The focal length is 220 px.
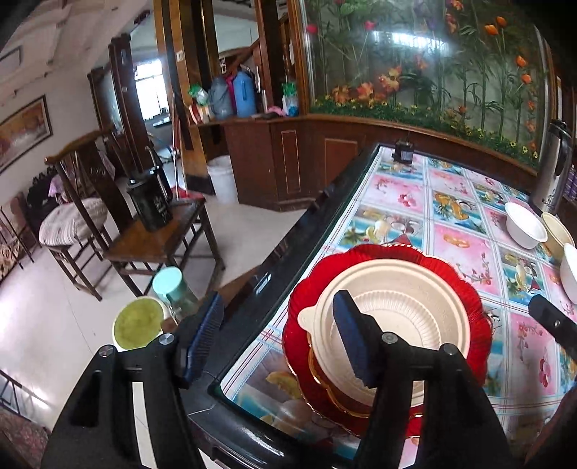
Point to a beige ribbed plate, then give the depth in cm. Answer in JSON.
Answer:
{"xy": [397, 314], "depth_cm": 18.1}

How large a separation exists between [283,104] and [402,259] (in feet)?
4.699

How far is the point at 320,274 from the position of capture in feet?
0.689

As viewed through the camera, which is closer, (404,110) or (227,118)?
(404,110)

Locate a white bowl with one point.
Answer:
[525,226]

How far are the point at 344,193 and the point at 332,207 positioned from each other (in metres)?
0.060

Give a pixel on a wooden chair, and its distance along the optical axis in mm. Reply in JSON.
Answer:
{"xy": [155, 245], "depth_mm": 779}

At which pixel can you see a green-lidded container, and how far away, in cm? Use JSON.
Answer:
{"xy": [139, 323], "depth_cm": 62.4}

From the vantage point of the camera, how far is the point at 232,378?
0.560 ft

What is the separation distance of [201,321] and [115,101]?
449.9cm

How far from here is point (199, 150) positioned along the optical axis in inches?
73.68

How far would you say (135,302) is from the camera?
685 mm

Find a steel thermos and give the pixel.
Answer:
(552, 170)

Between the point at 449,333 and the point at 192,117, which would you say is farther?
the point at 192,117

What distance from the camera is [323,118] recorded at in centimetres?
124.9

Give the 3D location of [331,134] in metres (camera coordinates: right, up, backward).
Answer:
(0.350, 0.666, -1.310)

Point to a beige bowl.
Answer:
[557, 231]

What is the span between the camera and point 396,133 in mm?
1081

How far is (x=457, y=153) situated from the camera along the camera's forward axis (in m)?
0.911

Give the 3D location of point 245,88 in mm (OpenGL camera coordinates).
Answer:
(-224, 1046, -1318)

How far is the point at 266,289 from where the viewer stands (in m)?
0.254

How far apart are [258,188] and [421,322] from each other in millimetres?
1628

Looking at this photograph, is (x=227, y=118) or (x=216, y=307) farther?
(x=227, y=118)
